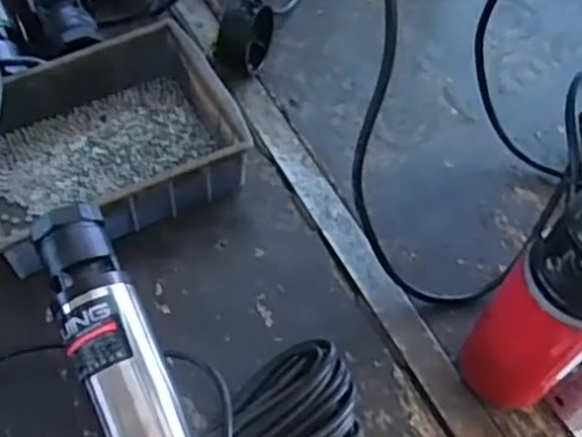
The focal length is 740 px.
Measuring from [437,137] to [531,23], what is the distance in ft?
0.743

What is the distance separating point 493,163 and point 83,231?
0.427 m

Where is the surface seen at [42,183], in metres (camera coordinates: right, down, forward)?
(-0.238, -0.034, 0.705)

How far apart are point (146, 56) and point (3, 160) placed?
0.581ft

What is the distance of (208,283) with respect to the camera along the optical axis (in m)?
0.672

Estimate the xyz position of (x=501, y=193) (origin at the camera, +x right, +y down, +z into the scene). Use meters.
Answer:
(0.209, -0.025, 0.747)

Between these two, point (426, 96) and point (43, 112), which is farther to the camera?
point (426, 96)

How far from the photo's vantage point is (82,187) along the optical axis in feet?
2.309

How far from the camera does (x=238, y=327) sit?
2.136ft

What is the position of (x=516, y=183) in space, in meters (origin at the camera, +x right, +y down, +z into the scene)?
(0.225, -0.035, 0.751)

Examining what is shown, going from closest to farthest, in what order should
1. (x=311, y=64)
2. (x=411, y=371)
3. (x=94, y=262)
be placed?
(x=94, y=262) → (x=411, y=371) → (x=311, y=64)

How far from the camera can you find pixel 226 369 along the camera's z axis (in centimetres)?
62.5

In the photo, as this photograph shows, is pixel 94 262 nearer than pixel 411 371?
Yes

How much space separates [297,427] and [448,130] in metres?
0.377

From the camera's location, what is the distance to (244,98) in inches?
31.00

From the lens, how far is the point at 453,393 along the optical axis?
2.063ft

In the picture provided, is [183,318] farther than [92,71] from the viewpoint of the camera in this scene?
No

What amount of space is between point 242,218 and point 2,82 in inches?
10.07

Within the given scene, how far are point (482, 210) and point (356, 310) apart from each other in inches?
6.94

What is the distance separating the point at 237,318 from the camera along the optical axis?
65.6 centimetres

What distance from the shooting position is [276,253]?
69.2cm

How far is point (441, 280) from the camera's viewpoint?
67.8 cm

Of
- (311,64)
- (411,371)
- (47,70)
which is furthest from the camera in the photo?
(311,64)
